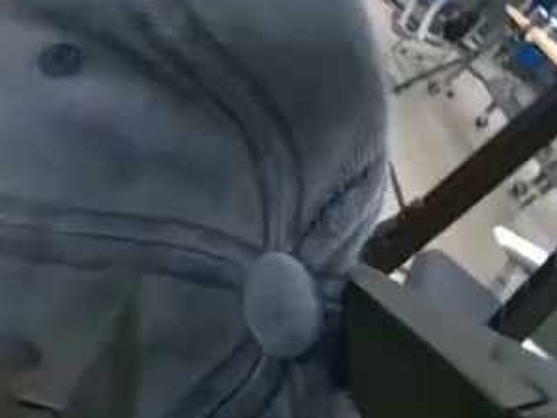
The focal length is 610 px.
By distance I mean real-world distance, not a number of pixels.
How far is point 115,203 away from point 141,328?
0.86 inches

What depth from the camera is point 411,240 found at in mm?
727

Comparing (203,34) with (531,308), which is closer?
(203,34)

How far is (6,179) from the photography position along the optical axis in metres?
0.10

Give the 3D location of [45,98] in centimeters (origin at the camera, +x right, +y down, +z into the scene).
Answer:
(-4.0, -1.9, 10.0)

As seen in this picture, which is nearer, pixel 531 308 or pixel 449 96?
pixel 531 308

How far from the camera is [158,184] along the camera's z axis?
102 millimetres

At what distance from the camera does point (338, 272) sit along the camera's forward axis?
106 mm

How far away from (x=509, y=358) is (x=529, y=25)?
5.60 metres

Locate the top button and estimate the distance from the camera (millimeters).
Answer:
(284, 302), 101 millimeters

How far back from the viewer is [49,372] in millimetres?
64

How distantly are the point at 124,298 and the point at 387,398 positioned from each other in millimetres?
39

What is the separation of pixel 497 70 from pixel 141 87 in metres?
5.79

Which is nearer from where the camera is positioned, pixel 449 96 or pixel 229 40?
pixel 229 40

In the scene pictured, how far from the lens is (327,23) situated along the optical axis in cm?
10.1

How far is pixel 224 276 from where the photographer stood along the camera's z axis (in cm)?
10.3

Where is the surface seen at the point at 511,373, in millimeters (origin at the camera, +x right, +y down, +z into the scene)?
(24, 18, 71)

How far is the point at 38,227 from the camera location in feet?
0.33
